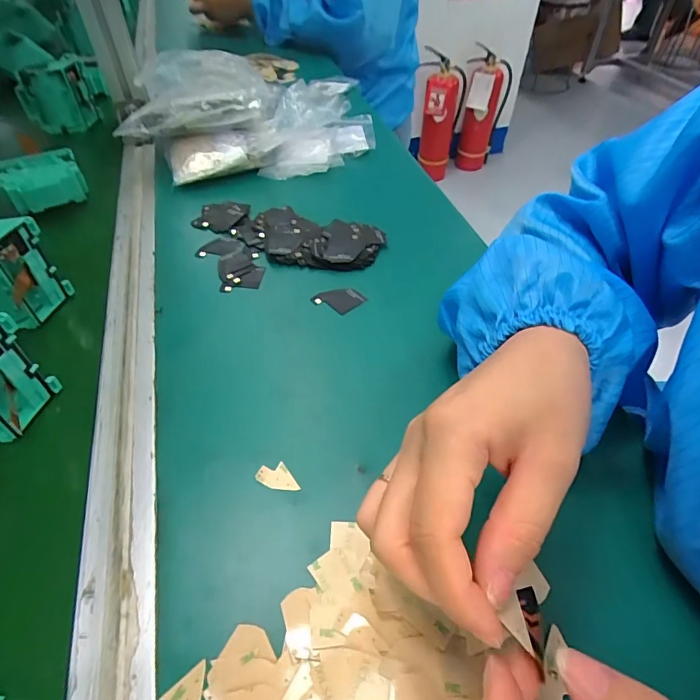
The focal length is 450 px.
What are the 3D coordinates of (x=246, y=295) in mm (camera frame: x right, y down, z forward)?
(-86, -45, 372)

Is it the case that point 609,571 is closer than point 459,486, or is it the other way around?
point 459,486

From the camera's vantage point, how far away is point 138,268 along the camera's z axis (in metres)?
0.391

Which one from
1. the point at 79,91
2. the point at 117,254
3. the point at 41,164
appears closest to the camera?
the point at 117,254

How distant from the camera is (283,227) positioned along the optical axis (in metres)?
0.419

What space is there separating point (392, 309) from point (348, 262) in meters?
0.065

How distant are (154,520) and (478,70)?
2068mm

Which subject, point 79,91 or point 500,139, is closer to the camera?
point 79,91

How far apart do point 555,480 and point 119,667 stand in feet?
0.678

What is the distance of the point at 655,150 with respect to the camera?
0.255 metres

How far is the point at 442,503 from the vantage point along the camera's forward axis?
0.496ft

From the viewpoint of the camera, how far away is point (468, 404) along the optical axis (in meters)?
0.164

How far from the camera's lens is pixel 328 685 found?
0.625 feet

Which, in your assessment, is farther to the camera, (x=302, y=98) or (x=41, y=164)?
(x=302, y=98)

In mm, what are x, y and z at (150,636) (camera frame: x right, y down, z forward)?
(-95, 136, 212)

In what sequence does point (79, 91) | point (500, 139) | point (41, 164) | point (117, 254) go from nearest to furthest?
point (117, 254) → point (41, 164) → point (79, 91) → point (500, 139)

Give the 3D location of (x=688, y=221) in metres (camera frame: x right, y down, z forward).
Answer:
(0.182, -0.069, 0.240)

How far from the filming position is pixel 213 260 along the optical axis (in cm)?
40.0

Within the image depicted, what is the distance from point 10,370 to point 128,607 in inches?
6.30

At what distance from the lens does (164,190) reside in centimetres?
47.1

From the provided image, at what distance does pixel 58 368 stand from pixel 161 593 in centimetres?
21.0

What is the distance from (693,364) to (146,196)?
0.493 m

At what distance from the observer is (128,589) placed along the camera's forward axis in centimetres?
22.3
